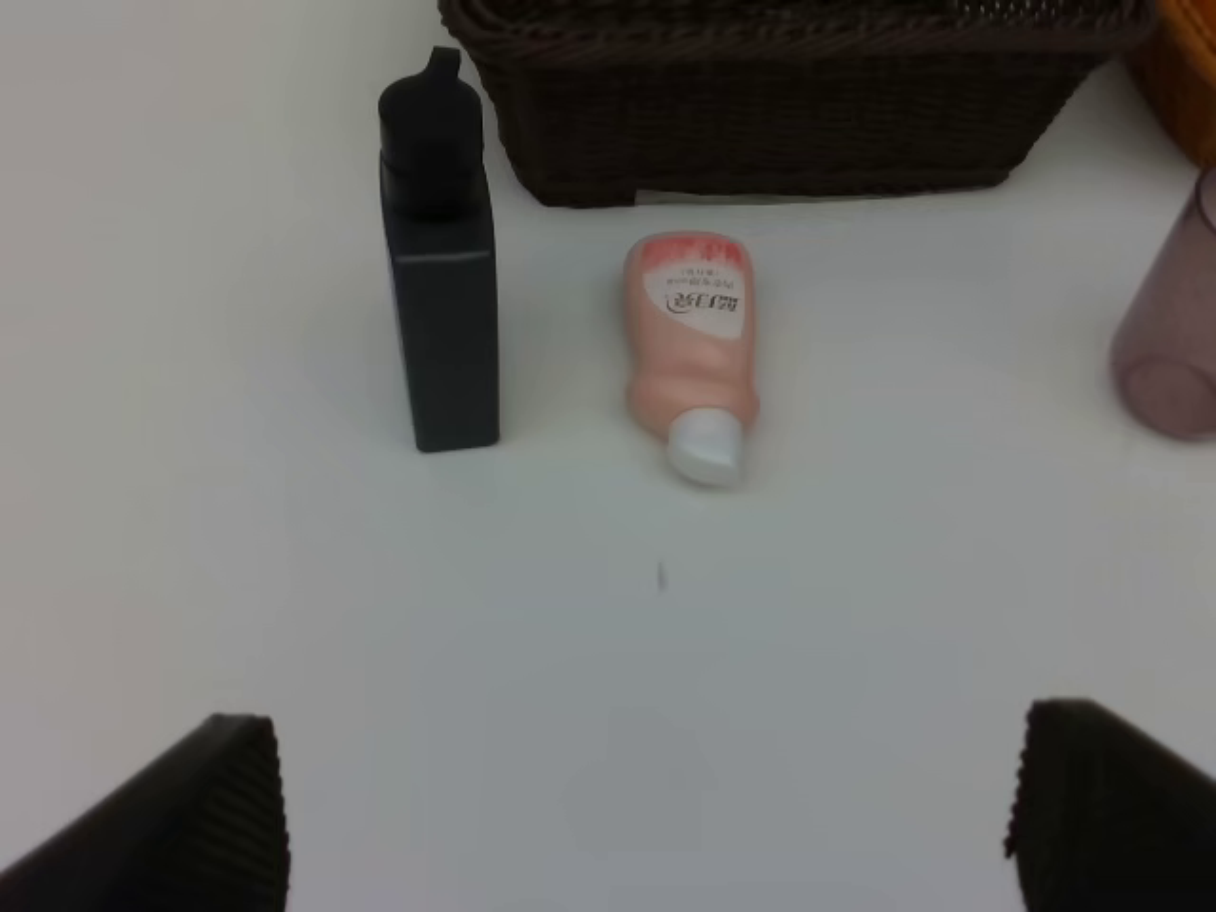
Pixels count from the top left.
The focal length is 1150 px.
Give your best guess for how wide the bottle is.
3 cm
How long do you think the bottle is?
14 cm
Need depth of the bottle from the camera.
38 cm
